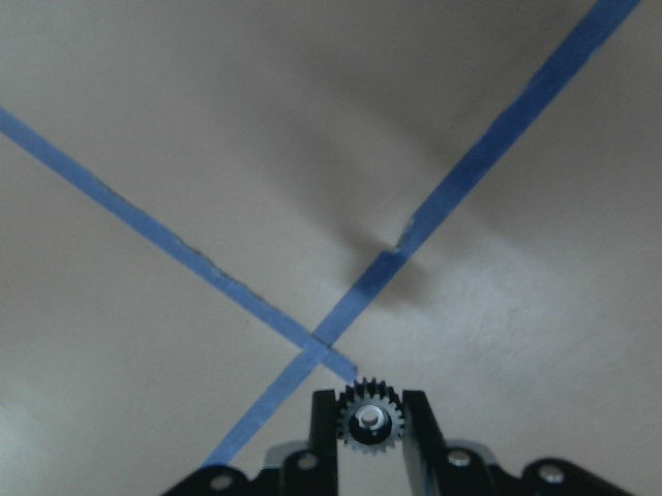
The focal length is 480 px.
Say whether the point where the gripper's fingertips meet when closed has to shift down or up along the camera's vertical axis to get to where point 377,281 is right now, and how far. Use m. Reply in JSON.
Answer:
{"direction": "up", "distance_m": 0.045}

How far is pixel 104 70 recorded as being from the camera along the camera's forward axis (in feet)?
0.583

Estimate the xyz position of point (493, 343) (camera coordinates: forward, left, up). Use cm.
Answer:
(18.9, -6.3, -3.7)

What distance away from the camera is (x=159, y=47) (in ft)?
0.560

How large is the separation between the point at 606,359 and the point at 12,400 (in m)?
0.286

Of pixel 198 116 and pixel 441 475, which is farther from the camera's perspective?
pixel 198 116

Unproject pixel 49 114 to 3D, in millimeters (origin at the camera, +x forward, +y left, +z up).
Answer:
(188, 111, 53)

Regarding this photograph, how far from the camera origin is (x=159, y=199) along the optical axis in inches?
7.61

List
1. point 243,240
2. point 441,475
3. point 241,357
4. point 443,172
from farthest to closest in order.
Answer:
1. point 241,357
2. point 243,240
3. point 443,172
4. point 441,475

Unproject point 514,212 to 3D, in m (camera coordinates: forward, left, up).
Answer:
(0.169, -0.064, 0.013)

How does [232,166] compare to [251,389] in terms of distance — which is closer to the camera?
[232,166]

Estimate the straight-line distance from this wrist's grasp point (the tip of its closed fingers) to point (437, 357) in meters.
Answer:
0.048

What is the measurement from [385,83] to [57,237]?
0.507 ft

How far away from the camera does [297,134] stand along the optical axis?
17.3cm

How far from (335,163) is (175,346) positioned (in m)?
0.114

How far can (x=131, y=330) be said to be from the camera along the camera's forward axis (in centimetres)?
22.0

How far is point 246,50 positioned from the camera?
0.543ft

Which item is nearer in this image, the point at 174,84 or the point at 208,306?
the point at 174,84

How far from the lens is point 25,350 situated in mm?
238

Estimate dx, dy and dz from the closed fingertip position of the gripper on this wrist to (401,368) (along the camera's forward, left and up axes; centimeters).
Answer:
(4.0, -1.7, 0.8)

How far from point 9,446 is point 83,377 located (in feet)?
0.268

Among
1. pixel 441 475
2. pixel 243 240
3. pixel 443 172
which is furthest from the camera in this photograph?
pixel 243 240

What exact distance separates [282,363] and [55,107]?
138 mm

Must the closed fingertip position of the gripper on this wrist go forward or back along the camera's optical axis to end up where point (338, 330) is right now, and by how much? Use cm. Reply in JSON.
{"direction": "forward", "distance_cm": 3.9}

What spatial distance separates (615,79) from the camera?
0.148 m

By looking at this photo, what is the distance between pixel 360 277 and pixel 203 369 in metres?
0.089

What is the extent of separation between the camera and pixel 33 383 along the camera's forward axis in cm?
24.6
